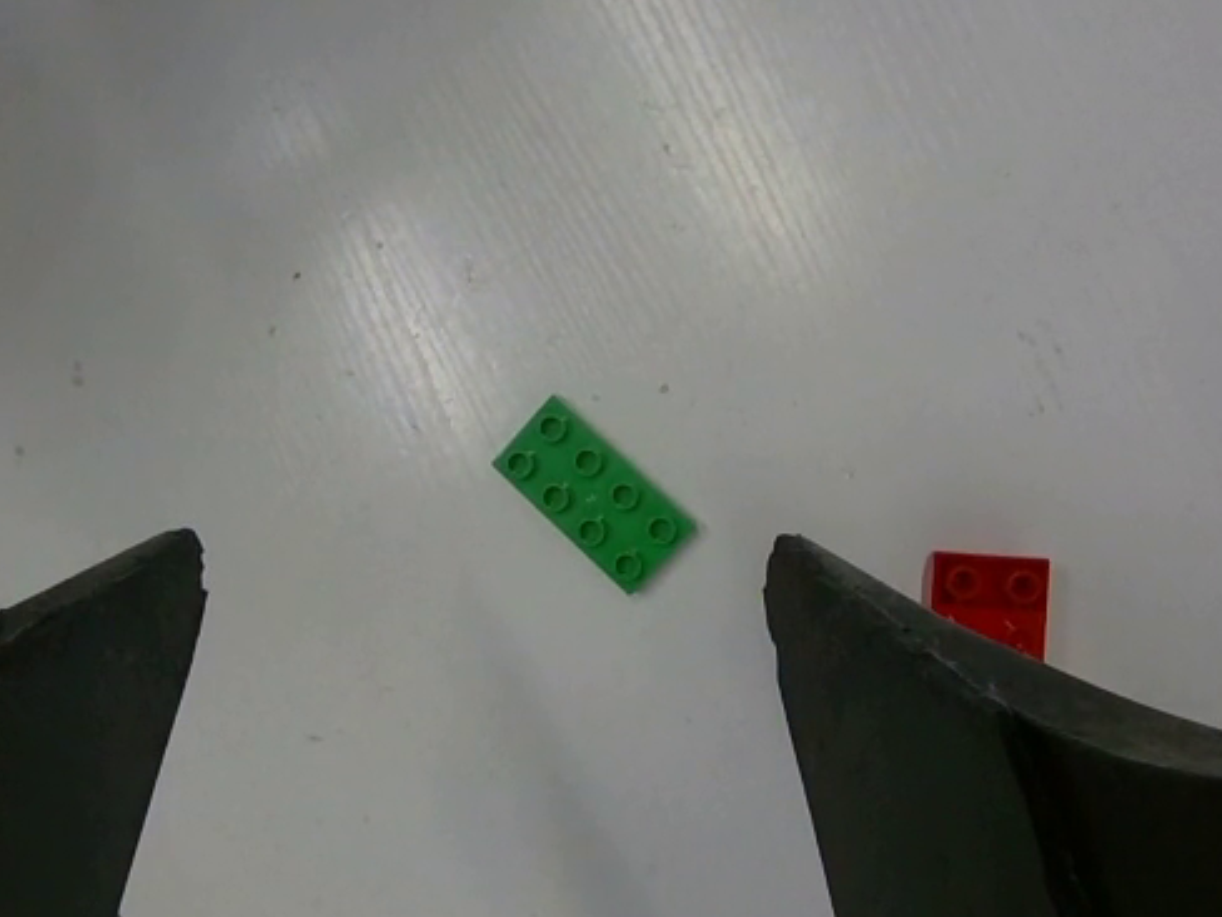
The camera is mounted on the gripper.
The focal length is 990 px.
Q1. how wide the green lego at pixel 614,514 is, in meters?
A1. 0.030 metres

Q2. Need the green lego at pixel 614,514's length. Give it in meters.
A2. 0.064 metres

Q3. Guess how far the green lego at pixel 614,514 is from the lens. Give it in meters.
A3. 0.321 metres

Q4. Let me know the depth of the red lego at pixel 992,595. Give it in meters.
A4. 0.285 metres

